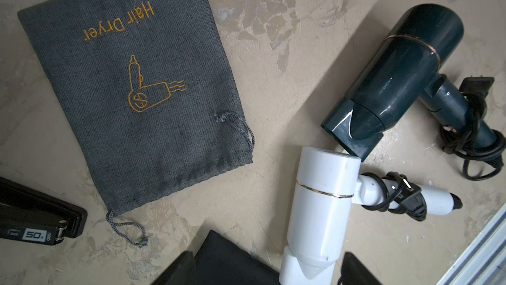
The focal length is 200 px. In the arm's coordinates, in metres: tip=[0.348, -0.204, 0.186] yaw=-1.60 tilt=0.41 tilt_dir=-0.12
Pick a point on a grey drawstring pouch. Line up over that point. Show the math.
Grey drawstring pouch: pixel (126, 41)
Where the gripper would land: (264, 184)
Gap right in the image: about -0.163 m
Gap up in the image: about 0.165 m
Image right, in the arm's axes = (cos(yaw), sin(yaw)) = (cos(-1.60), sin(-1.60)) = (-0.029, -1.000)
Image up, in the arm's axes = (-sin(yaw), cos(yaw)) = (1.000, -0.029)
Move = gap right * image right + gap up * image up = -0.163 * (-0.029, -1.000) + 0.165 * (1.000, -0.029) = (0.170, 0.158) m
Goal = tip + move = (0.348, -0.204) + (0.170, 0.158) = (0.518, -0.046) m
Length of the move = sqrt(0.170^2 + 0.158^2) = 0.232 m
Lined up to begin with (within 0.02 m)? 0.232 >= 0.02, so no
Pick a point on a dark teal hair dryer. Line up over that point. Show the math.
Dark teal hair dryer: pixel (401, 76)
Where the gripper would land: (264, 184)
Gap right in the image: about 0.141 m
Gap up in the image: about 0.116 m
Image right, in the arm's axes = (cos(yaw), sin(yaw)) = (cos(-1.60), sin(-1.60)) = (-0.029, -1.000)
Image up, in the arm's axes = (-sin(yaw), cos(yaw)) = (1.000, -0.029)
Move = gap right * image right + gap up * image up = 0.141 * (-0.029, -1.000) + 0.116 * (1.000, -0.029) = (0.112, -0.144) m
Goal = tip + move = (0.348, -0.204) + (0.112, -0.144) = (0.460, -0.348) m
Length of the move = sqrt(0.112^2 + (-0.144)^2) = 0.182 m
Lined up to begin with (within 0.02 m)? 0.182 >= 0.02, so no
